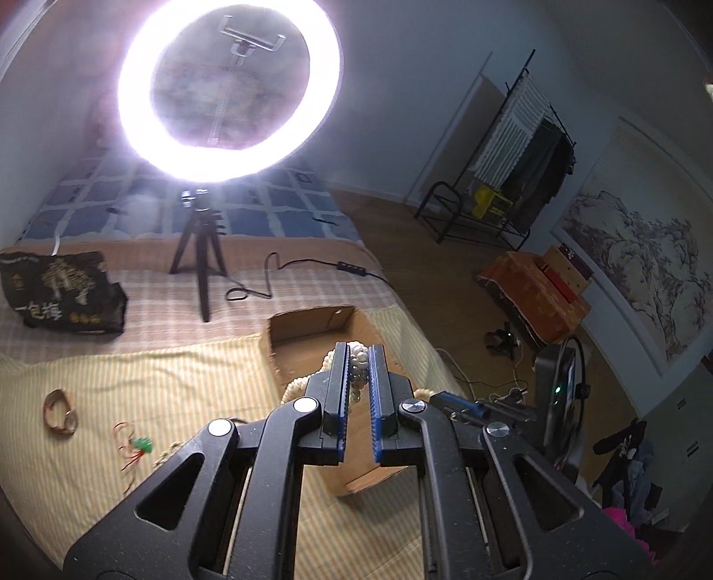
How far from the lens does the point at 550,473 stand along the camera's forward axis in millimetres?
42

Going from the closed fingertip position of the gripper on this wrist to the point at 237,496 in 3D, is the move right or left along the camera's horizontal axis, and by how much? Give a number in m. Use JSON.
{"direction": "left", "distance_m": 0.034}

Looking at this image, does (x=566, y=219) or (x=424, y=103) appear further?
(x=566, y=219)

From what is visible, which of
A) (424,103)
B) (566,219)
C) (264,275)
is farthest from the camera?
(566,219)

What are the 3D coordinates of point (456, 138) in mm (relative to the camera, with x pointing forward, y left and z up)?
(1960, -828, 1185)

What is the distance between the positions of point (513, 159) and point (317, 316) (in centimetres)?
215.2

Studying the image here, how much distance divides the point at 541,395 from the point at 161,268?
0.570m

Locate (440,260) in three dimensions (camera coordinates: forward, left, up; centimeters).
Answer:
(173.9, -54.3, 13.7)

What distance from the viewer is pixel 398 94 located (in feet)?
4.986

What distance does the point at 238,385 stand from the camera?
33.7cm

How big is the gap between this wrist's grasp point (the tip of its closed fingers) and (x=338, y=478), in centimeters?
20.7

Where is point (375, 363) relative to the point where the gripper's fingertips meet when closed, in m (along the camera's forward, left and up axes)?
(-0.023, -0.008, 0.001)

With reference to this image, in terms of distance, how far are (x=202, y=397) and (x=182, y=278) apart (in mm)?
231

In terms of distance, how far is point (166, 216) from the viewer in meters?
0.532

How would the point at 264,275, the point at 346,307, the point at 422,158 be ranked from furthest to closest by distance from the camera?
the point at 422,158 > the point at 264,275 > the point at 346,307

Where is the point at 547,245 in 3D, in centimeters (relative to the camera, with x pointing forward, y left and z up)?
(271.9, -229.8, 42.9)

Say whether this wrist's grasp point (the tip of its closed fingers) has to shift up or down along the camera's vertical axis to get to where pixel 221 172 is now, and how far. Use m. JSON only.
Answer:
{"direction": "up", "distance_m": 0.172}

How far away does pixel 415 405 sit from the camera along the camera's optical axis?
81mm

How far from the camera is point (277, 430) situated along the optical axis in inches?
2.64

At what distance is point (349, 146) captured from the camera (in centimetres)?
170.3

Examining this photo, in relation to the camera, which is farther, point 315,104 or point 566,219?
point 566,219

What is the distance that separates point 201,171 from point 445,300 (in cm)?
132.1

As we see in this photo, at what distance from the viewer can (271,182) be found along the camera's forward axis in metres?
0.880

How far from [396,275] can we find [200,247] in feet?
3.668

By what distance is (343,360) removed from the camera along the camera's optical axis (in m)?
0.108

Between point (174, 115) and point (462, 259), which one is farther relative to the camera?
point (462, 259)

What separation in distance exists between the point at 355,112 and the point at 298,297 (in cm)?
150.7
